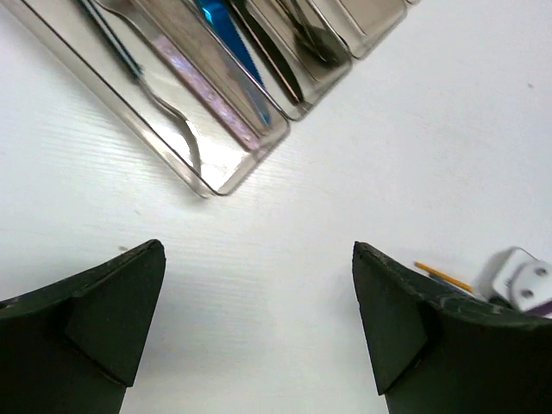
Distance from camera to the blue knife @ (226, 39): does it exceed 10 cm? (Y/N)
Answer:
Y.
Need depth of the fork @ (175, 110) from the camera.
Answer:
27.4 cm.
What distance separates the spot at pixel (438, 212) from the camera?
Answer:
38.2 cm.
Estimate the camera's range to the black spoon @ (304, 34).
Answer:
31.6 cm.
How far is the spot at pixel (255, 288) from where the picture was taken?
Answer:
30.3 cm.
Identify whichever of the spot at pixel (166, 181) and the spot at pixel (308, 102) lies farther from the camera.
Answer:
The spot at pixel (308, 102).
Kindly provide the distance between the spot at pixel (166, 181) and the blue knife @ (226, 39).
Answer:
13.2 cm.
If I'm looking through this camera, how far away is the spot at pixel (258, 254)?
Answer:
30.4 cm.
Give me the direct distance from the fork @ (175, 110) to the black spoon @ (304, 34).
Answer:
14.4 cm.
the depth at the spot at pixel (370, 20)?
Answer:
34.8 cm.
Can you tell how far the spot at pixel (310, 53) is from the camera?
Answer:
31.8 cm.
